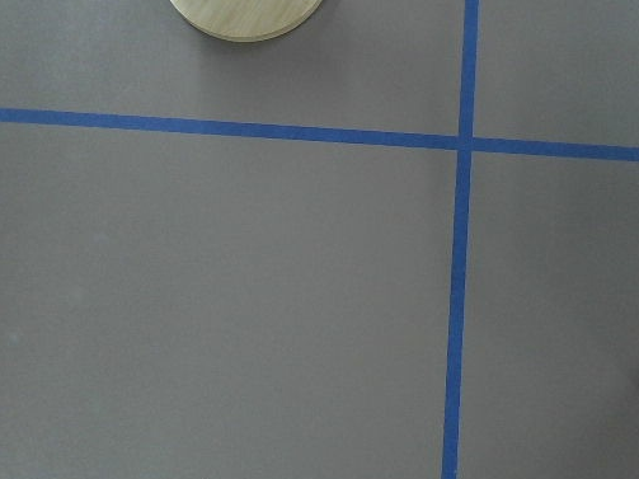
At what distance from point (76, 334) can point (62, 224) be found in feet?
0.251

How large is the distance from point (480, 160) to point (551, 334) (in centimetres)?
12.7

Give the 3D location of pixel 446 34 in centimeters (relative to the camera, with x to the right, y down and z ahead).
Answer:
(9.0, -14.4, 41.5)

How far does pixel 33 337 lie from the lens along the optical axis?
1.334 feet

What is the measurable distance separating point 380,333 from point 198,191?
0.158m

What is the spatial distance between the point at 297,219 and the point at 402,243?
0.073 meters

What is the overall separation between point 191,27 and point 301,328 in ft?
0.744

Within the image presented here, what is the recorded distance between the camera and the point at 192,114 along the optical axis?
1.374 ft

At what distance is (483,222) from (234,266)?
172mm

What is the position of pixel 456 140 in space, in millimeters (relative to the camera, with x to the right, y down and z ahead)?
(95, -69, 407)

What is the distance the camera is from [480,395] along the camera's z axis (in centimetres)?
38.6

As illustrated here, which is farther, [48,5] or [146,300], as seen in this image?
[48,5]

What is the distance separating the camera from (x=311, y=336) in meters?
0.397

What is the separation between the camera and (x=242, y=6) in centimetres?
41.4

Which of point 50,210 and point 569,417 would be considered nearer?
point 569,417

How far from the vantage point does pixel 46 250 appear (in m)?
0.413

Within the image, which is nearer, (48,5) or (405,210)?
(405,210)

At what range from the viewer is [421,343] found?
392 mm

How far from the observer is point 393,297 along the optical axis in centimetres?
39.7

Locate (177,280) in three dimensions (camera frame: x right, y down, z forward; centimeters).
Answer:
(-9.7, 2.8, 40.6)

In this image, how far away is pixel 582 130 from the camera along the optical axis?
15.84 inches
